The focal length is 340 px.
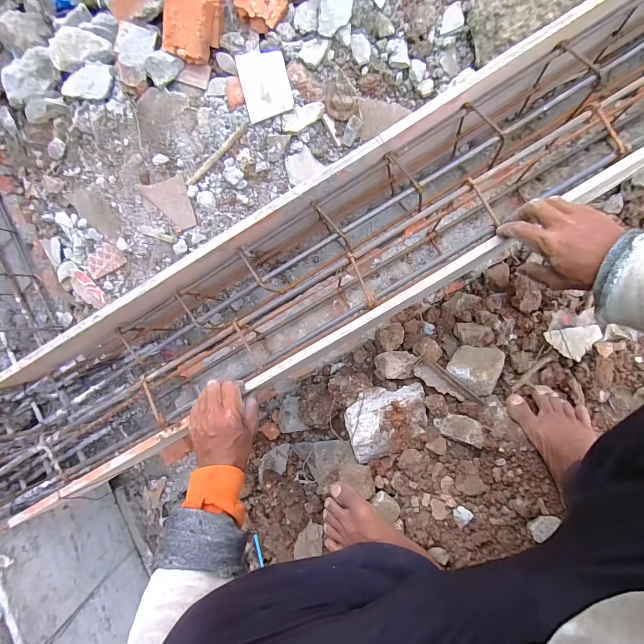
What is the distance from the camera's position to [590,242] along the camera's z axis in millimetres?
356

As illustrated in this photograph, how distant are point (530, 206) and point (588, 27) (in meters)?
0.376

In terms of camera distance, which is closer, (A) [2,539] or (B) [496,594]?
(B) [496,594]

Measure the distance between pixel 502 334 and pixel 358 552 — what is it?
0.420 meters

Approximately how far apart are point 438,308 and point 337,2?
1.990 ft

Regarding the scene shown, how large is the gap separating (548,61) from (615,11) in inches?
4.25

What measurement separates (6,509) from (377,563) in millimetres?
584

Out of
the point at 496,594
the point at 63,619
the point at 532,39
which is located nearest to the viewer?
the point at 496,594

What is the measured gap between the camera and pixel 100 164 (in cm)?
79.5

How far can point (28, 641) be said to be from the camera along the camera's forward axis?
492 millimetres

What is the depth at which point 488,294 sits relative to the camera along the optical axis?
64.9cm

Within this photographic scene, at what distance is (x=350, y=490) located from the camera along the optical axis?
54.7cm

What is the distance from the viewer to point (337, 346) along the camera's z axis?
68.0 cm

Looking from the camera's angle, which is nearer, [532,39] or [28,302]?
[532,39]

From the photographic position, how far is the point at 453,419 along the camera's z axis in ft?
1.913

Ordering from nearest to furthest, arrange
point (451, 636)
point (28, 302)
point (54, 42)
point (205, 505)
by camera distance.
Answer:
point (451, 636), point (205, 505), point (54, 42), point (28, 302)

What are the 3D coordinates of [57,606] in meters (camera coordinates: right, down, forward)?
(-0.424, 0.454, 0.544)

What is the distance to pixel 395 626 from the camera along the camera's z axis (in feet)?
0.926

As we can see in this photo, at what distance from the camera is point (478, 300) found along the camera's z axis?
2.077ft

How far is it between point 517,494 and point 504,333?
259 mm

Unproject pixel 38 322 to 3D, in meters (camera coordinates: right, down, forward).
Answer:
(-0.740, 0.001, 0.887)

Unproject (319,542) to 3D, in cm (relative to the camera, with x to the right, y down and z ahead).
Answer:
(-0.5, 38.9, 60.1)

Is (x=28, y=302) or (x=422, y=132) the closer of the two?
(x=422, y=132)
